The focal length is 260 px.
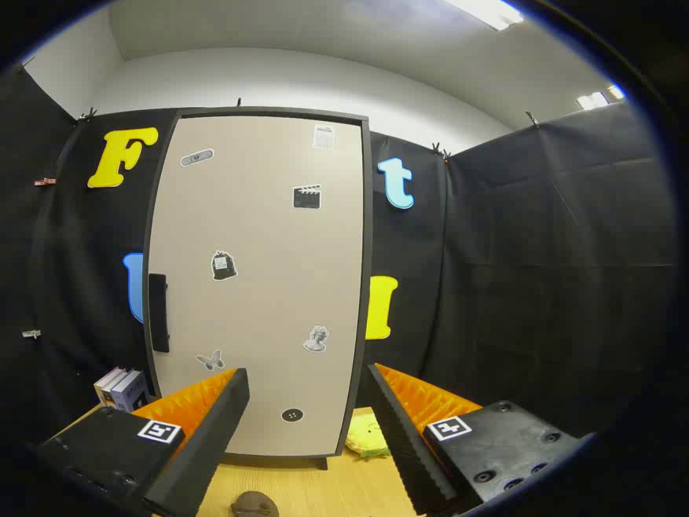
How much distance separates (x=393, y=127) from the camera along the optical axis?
1.15 meters

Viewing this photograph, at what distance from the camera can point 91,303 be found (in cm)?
56.4

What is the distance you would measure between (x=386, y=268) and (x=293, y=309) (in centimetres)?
70.2

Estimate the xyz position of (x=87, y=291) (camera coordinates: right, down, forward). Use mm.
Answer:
(-894, 133, 558)

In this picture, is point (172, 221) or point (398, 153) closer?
point (172, 221)

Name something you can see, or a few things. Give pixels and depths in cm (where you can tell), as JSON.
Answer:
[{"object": "lone cabinet", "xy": [258, 283], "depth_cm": 38.3}, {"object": "wooden table", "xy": [309, 490]}]

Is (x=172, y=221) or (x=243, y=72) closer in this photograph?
(x=172, y=221)

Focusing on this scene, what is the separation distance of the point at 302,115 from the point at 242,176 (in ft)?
0.59

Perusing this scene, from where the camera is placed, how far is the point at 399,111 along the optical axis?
3.843ft

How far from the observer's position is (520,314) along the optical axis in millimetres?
652

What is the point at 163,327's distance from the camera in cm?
33.1

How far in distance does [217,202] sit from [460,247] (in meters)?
0.88

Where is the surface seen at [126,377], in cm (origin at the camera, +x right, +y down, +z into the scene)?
(-55.5, 36.5, 41.7)

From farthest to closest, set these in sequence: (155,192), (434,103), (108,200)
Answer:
(434,103) > (108,200) > (155,192)

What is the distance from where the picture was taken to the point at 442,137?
1.26 m

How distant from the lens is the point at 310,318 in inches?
15.90

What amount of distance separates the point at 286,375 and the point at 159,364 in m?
0.23

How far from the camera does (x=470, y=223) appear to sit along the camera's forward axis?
0.91 metres
